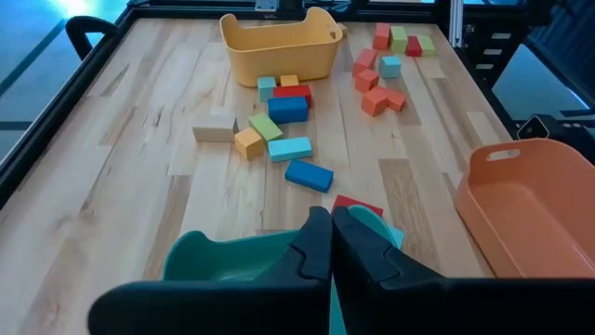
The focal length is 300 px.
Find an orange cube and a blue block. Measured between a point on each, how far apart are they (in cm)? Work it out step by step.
Orange cube: at (368, 77), depth ≈ 52.7 cm
Blue block: at (304, 173), depth ≈ 40.5 cm
Difference in the image plane ≈ 20.2 cm
Depth difference = 52.7 - 40.5 = 12.2 cm
Distance = √(difference in the image plane² + depth difference²) = √(20.2² + 12.2²) = 23.6 cm
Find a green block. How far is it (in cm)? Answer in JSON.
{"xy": [263, 125], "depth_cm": 46.2}
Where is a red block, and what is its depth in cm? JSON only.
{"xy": [282, 91], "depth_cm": 49.4}
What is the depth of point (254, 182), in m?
0.41
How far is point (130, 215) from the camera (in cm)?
37.4
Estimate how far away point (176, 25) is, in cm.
67.7
